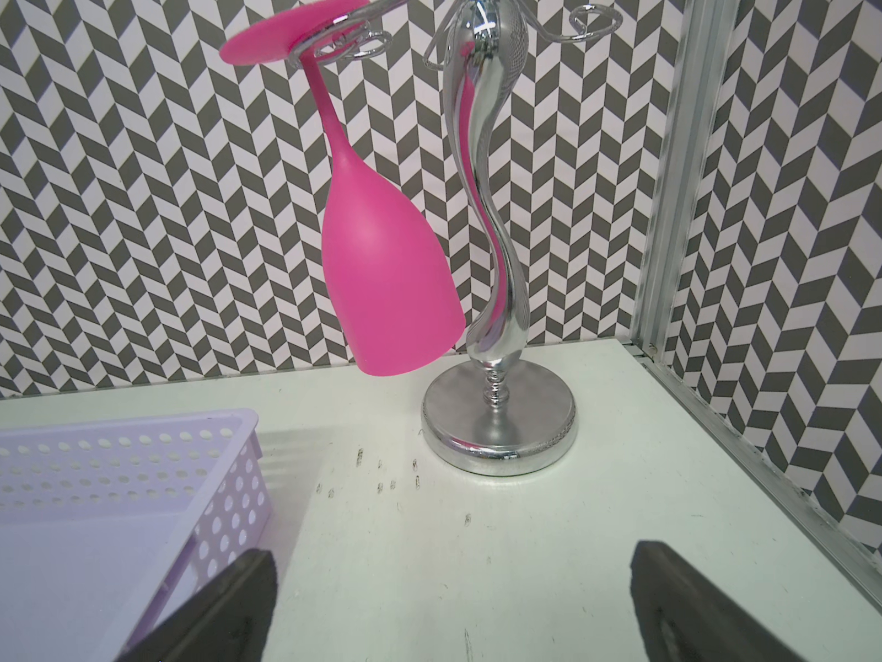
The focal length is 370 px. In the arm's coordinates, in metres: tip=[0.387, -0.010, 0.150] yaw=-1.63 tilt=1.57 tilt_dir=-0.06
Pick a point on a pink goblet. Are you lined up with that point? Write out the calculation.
Pink goblet: at (383, 274)
Spot straight below the gripper: below the image
Offset right in the image ≈ -0.026 m
Offset up in the image ≈ 0.144 m
Image right, in the arm's axes = (cos(yaw), sin(yaw)) = (cos(-1.63), sin(-1.63)) = (-0.059, -0.998)
Image up, in the arm's axes = (-sin(yaw), cos(yaw)) = (0.998, -0.059)
Move = offset right × image right + offset up × image up = -0.026 × (-0.059, -0.998) + 0.144 × (0.998, -0.059) = (0.145, 0.017) m
New position = tip + move = (0.387, -0.010) + (0.145, 0.017) = (0.532, 0.007) m
Length of the move = √(0.145² + 0.017²) = 0.146 m
Lined up (within 0.02 m)? 0.146 ≥ 0.02, so no
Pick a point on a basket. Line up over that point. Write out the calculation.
Basket: at (61, 454)
Spot straight below the gripper: below the image
Offset right in the image ≈ -0.280 m
Offset up in the image ≈ 0.145 m
Image right, in the arm's axes = (cos(yaw), sin(yaw)) = (cos(-1.63), sin(-1.63)) = (-0.059, -0.998)
Image up, in the arm's axes = (-sin(yaw), cos(yaw)) = (0.998, -0.059)
Move = offset right × image right + offset up × image up = -0.280 × (-0.059, -0.998) + 0.145 × (0.998, -0.059) = (0.161, 0.271) m
New position = tip + move = (0.387, -0.010) + (0.161, 0.271) = (0.548, 0.261) m
Length of the move = √(0.161² + 0.271²) = 0.315 m
Lined up before moving (within 0.02 m)? 0.315 ≥ 0.02, so no
